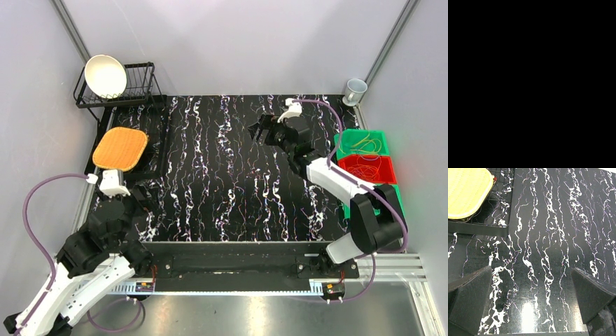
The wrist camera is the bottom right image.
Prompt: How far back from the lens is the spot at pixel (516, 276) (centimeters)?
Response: Its depth is about 36.4 cm.

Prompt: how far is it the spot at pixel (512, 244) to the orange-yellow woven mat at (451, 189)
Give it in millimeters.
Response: It's about 228 mm.

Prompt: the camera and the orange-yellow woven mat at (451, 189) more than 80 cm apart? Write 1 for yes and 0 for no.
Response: 0

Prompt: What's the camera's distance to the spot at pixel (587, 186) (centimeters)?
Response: Roughly 58.9 cm.

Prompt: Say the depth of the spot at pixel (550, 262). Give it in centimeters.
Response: 40.5 cm from the camera.

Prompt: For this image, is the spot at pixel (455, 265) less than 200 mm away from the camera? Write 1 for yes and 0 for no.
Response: 0

